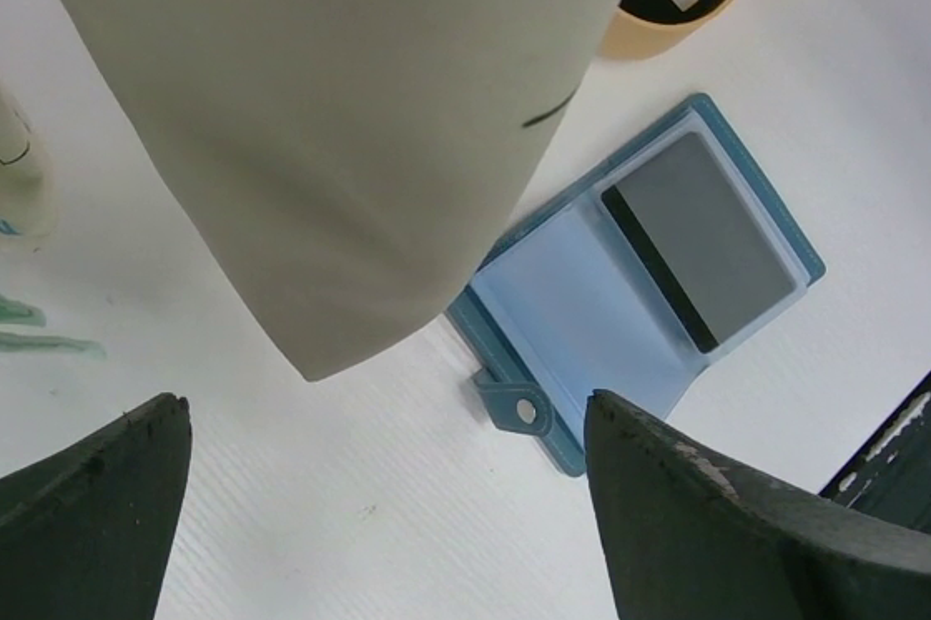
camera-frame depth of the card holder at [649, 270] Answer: 31.3 centimeters
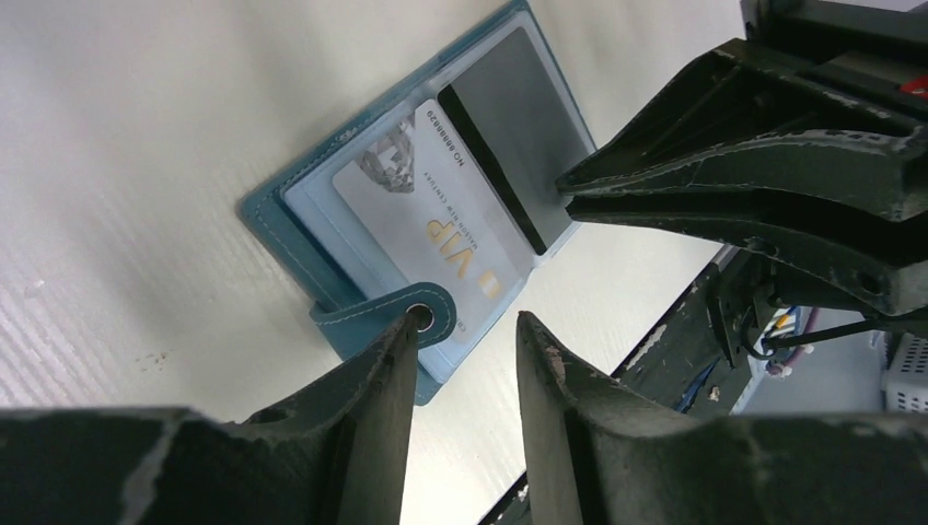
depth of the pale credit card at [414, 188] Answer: 17.9 centimeters
